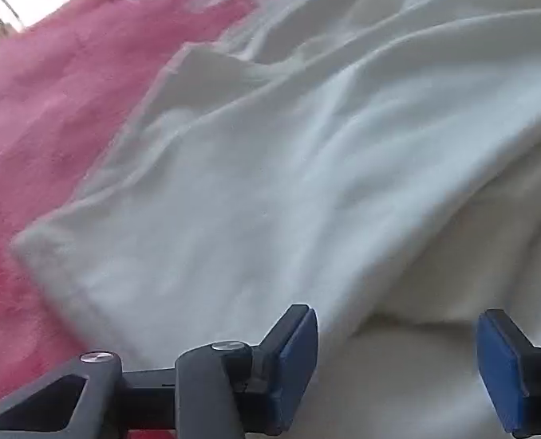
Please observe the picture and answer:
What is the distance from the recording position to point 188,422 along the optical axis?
0.083 m

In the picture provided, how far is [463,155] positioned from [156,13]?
12.65 inches

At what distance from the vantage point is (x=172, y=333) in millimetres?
265

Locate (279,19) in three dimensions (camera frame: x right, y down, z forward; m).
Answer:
(0.003, -0.134, 0.390)

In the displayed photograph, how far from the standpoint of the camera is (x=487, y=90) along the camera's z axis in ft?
0.924

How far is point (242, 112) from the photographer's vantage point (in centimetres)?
34.4

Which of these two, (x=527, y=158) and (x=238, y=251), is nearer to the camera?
(x=527, y=158)

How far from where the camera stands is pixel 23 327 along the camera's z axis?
0.315 meters

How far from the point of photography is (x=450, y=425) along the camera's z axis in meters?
0.182

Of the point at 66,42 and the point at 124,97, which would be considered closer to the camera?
the point at 124,97

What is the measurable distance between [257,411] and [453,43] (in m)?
0.266

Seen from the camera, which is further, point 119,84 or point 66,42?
point 66,42

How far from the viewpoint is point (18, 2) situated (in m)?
2.151

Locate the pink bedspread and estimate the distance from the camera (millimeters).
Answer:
[77, 72], 465 millimeters

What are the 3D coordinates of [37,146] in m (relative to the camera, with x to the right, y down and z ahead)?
(-0.173, -0.050, 0.418)

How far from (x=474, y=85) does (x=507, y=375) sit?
0.218 meters

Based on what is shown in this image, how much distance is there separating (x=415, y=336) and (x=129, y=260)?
16.1 cm

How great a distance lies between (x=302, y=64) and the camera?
34.7cm
